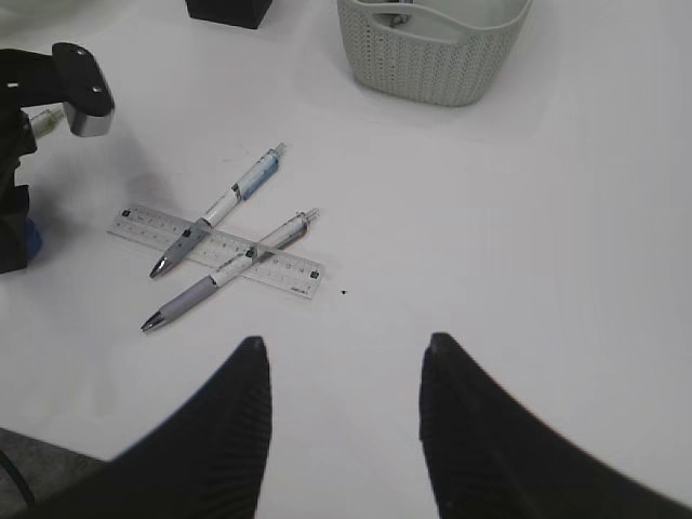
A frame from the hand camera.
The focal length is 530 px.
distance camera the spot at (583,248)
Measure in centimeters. 39.6 cm.
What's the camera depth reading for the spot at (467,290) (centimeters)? 37.8 cm.
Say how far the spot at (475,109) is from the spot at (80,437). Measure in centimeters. 39.0 cm.
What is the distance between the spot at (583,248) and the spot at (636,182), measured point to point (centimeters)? 8.3 cm.
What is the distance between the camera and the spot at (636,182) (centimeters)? 42.8 cm.
